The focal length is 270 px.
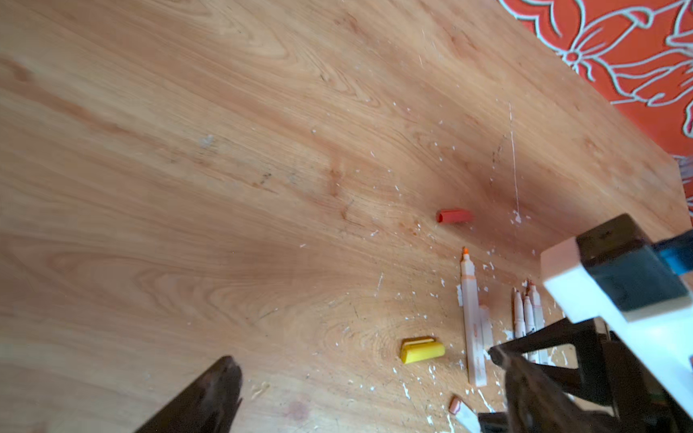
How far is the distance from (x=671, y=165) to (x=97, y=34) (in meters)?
1.02

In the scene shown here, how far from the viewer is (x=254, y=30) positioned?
0.26 m

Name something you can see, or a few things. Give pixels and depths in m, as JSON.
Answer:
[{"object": "wooden table", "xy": [225, 150], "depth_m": 0.221}]

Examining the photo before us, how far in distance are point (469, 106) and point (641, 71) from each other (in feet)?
1.51

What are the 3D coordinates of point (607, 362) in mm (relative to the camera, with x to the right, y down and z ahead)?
(156, 81, 149)

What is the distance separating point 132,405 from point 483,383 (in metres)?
0.26

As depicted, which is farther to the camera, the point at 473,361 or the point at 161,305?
the point at 473,361

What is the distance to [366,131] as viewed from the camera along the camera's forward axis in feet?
0.91

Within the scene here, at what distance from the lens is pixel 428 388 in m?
0.23

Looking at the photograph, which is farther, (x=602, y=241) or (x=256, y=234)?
(x=256, y=234)

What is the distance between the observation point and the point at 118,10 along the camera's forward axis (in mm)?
219

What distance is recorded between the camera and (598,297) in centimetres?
11.9

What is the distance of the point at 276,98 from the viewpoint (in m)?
0.25

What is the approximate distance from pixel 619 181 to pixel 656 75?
0.23 metres

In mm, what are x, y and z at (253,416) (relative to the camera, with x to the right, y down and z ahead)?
(-60, 124, 185)

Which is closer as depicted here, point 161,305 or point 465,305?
point 161,305

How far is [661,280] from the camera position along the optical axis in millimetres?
106

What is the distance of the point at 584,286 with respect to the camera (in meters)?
0.12
